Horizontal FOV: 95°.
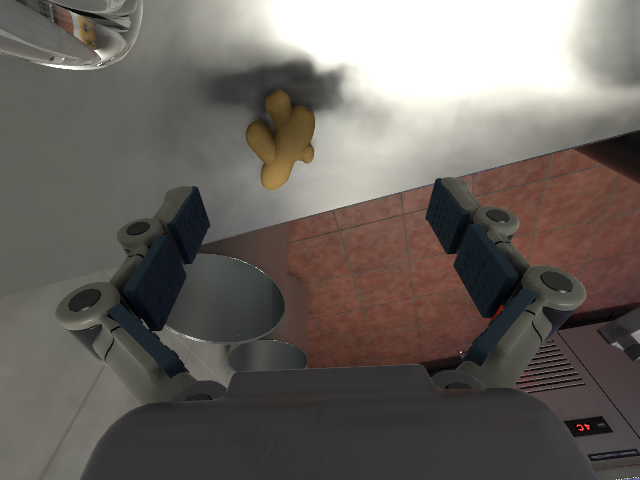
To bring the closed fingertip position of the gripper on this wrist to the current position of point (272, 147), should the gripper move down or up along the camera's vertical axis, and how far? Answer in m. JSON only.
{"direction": "up", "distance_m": 0.067}

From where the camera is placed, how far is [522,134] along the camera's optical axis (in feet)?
0.96

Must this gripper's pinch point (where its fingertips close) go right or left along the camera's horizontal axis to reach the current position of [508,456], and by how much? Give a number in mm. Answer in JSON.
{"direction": "right", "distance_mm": 28}

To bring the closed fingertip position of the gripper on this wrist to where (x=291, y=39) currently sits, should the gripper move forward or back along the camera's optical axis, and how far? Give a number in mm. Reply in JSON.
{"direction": "forward", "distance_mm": 98}

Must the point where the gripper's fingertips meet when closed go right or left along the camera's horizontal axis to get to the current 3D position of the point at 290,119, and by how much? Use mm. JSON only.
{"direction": "left", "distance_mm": 25}

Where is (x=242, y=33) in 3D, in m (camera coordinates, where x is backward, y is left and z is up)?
(-0.233, 0.062, 0.165)

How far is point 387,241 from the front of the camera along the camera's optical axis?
4.628 feet

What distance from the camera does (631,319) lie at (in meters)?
0.39

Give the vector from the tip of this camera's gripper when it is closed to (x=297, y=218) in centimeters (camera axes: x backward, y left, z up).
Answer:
(-20.7, 2.6, 0.7)

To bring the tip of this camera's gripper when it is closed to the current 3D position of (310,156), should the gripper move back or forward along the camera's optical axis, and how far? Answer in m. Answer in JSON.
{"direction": "forward", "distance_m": 0.138}

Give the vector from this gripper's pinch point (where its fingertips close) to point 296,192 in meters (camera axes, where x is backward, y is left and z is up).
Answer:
(-0.185, 0.025, 0.034)

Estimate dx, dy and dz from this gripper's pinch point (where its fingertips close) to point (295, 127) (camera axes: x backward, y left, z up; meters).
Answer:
(-0.114, 0.020, 0.079)

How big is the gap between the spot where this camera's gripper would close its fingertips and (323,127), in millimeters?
168

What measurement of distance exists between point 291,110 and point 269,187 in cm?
7.8

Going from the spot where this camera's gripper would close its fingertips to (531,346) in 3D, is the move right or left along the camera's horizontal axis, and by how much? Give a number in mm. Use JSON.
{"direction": "right", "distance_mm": 57}

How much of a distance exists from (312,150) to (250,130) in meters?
0.06

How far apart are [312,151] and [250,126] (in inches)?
2.36

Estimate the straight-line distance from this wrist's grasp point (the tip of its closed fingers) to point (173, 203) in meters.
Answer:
0.06

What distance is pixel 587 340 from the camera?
5.455ft

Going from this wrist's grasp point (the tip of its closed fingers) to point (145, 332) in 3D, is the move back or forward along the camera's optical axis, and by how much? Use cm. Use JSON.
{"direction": "back", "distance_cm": 6.5}
